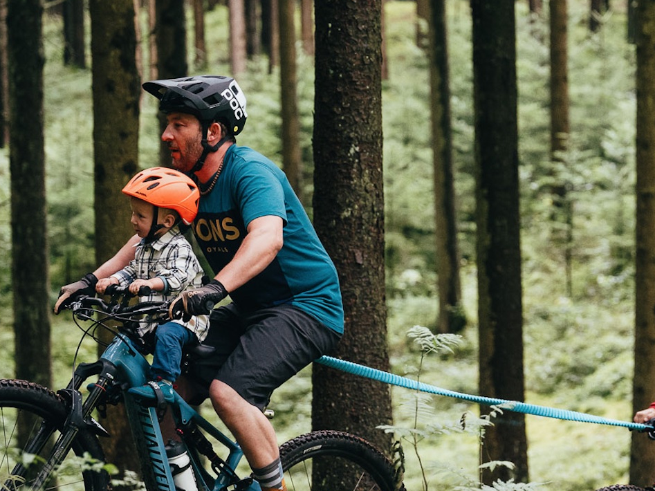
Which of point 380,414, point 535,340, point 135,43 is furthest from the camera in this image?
point 535,340

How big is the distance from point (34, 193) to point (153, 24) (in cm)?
1748

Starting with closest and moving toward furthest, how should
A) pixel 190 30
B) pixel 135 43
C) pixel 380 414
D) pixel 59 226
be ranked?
pixel 380 414 < pixel 135 43 < pixel 59 226 < pixel 190 30

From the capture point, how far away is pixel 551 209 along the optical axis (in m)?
23.9

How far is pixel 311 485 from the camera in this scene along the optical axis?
5.93 metres

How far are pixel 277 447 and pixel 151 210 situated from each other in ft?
4.28

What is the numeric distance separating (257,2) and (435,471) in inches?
1499

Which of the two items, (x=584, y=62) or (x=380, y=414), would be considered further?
(x=584, y=62)

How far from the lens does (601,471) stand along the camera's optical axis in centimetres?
1347

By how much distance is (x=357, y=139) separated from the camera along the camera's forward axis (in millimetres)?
6654

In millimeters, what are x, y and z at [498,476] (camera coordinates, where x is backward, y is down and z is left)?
(-9688, 2190, -1607)

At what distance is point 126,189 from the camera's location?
497 centimetres

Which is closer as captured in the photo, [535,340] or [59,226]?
[535,340]

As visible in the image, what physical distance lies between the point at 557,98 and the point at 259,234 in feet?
62.6

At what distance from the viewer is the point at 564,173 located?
23124 millimetres

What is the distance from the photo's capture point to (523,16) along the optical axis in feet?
108

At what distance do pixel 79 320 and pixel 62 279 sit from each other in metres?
17.9

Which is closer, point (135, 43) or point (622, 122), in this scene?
point (135, 43)

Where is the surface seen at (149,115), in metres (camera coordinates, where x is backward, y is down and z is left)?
(-27.31, -3.23, 4.38)

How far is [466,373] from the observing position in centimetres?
1881

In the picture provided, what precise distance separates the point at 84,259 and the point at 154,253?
745 inches

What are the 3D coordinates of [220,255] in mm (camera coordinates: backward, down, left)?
(-5442, 55, 532)

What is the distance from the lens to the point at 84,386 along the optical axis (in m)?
5.01
